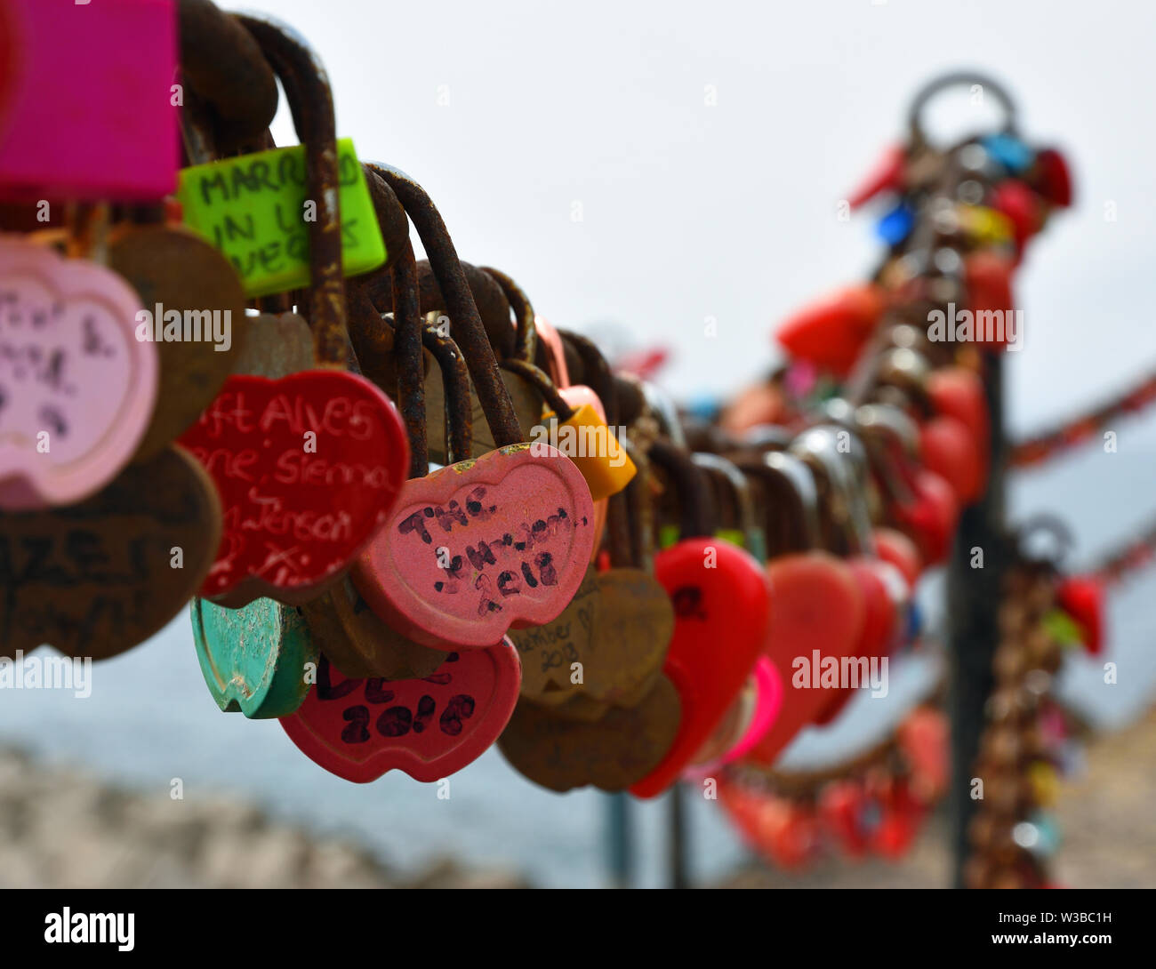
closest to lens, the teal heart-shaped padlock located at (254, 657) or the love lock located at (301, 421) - The love lock
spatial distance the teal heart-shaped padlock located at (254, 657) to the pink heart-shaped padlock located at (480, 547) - 4.3 cm
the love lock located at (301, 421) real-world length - 8.1 cm
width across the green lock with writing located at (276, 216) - 3.1 cm
